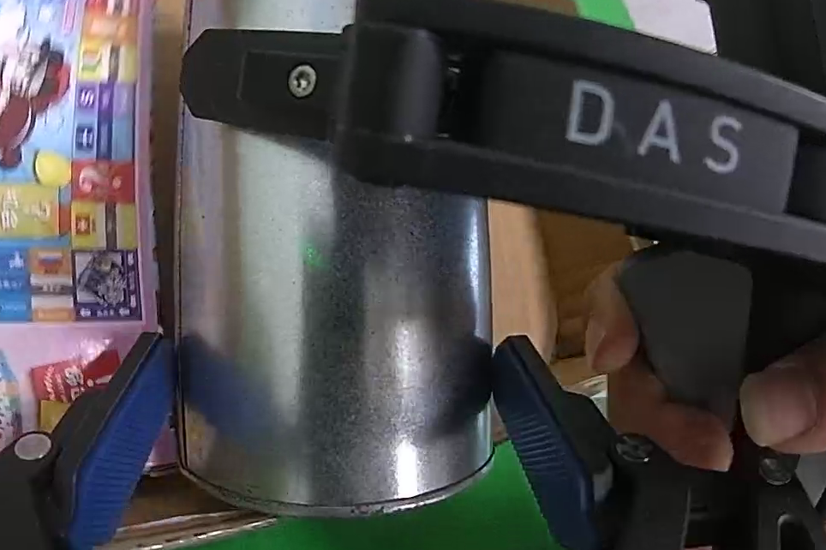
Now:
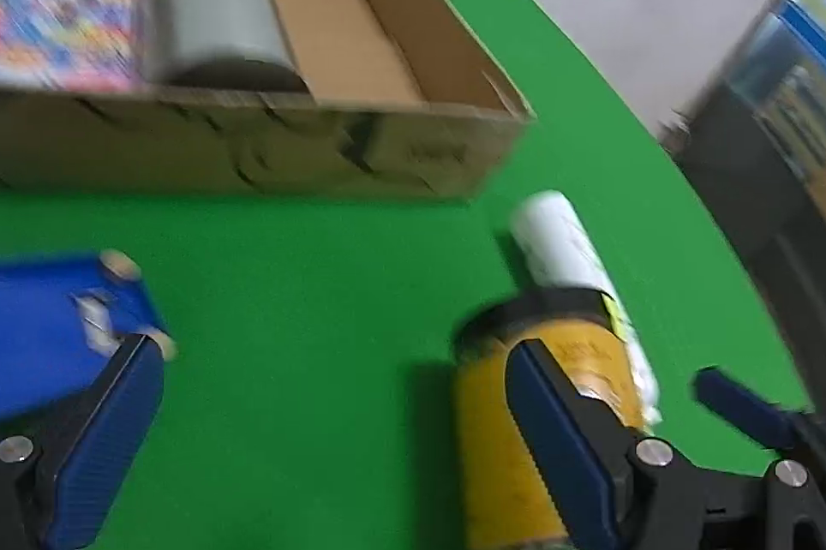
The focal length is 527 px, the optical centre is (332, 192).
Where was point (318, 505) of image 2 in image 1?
out of view
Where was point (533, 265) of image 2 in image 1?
hidden
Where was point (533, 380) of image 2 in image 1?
on the gripper
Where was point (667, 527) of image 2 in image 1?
on the gripper
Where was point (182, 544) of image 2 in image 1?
out of view
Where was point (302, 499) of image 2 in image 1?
out of view
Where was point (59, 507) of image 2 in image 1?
on the gripper
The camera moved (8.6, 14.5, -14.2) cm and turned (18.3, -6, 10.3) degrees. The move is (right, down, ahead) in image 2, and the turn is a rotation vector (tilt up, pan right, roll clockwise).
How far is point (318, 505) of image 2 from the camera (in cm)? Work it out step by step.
In image 1: out of view, so can't triangulate
Depth by eye ≈ 19.6 cm
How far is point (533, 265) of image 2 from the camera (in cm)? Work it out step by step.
In image 1: hidden, so can't triangulate
Depth by eye ≈ 33.8 cm
